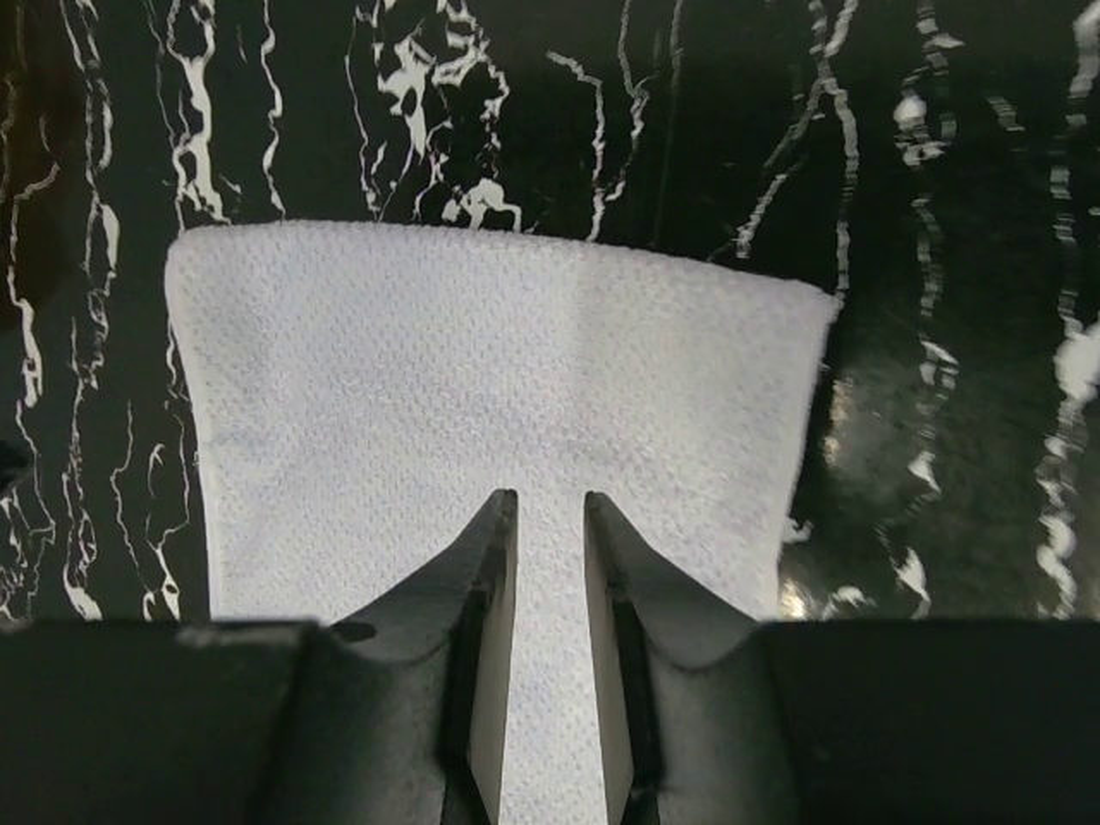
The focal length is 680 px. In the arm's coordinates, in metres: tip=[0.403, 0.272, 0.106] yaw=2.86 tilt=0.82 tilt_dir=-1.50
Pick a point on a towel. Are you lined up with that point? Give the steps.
Towel: pixel (384, 373)
Where the gripper would land if lowered vertically: (638, 450)
Offset right in the image ≈ -0.097 m
Offset up in the image ≈ 0.025 m
Image right, in the arm's axes = (cos(yaw), sin(yaw)) = (cos(2.86), sin(2.86)) = (-0.961, 0.278)
Image up, in the arm's axes = (-sin(yaw), cos(yaw)) = (-0.278, -0.961)
Move = offset right · image right + offset up · image up = -0.097 · (-0.961, 0.278) + 0.025 · (-0.278, -0.961) = (0.086, -0.051) m
New position = tip + move = (0.403, 0.272) + (0.086, -0.051) = (0.489, 0.221) m
Length of the move = √(0.086² + (-0.051)²) = 0.100 m
Lined up (within 0.02 m)? 0.100 ≥ 0.02, so no
